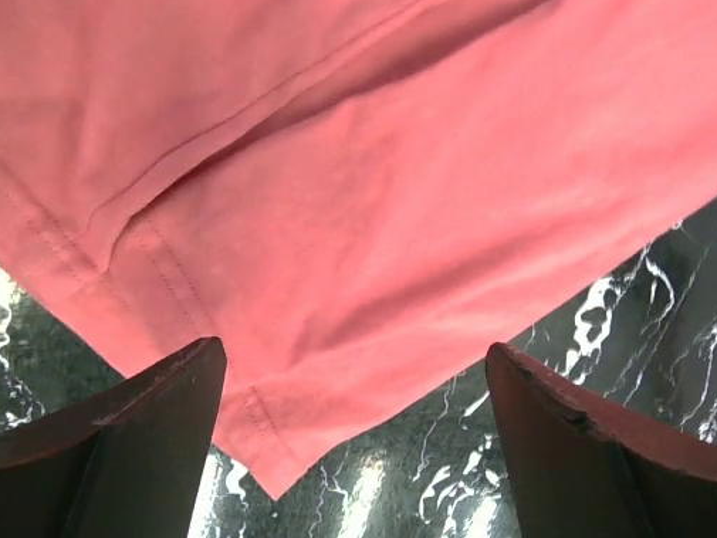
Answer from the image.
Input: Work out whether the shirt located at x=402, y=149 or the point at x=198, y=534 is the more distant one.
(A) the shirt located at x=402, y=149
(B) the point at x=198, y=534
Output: (B) the point at x=198, y=534
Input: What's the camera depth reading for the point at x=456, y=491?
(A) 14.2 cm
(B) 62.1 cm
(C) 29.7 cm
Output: (C) 29.7 cm
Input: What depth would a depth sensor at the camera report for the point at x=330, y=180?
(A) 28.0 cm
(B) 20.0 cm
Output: (B) 20.0 cm
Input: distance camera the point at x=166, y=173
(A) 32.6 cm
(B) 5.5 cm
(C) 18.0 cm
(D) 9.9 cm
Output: (C) 18.0 cm
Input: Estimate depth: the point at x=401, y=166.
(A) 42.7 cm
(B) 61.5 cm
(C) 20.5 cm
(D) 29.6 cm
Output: (C) 20.5 cm
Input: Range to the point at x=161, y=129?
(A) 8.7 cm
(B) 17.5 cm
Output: (B) 17.5 cm
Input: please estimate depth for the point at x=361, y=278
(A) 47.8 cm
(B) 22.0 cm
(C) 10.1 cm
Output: (B) 22.0 cm
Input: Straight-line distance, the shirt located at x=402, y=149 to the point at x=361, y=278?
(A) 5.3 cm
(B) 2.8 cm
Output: (A) 5.3 cm
